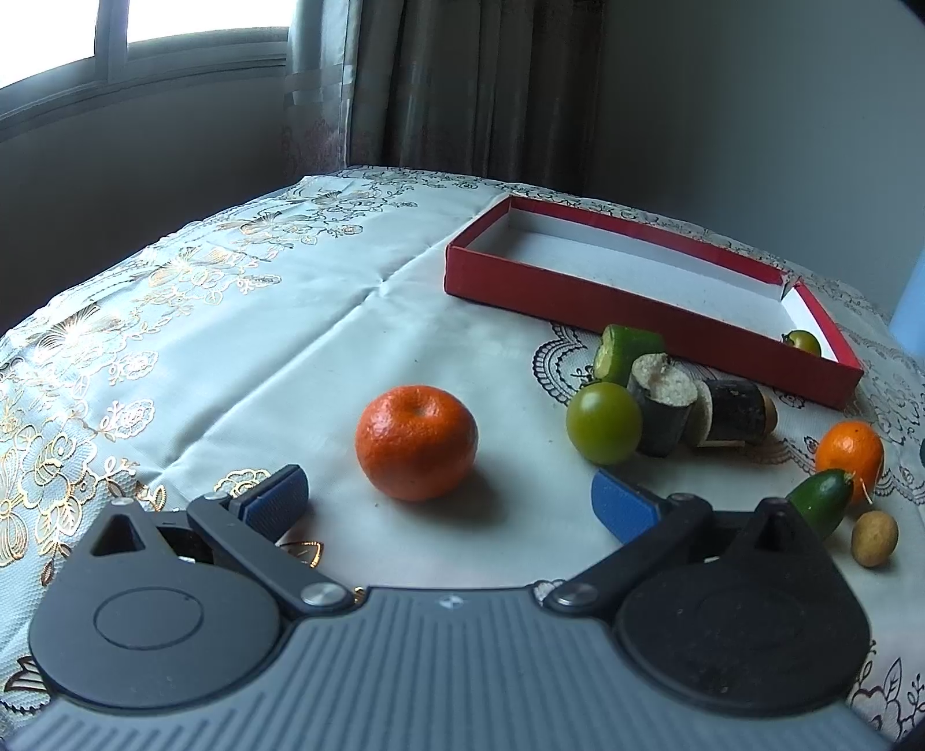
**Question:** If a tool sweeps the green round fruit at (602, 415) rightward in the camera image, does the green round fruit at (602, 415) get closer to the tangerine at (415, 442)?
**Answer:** no

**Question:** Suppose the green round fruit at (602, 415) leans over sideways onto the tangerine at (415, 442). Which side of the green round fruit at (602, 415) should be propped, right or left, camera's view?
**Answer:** left

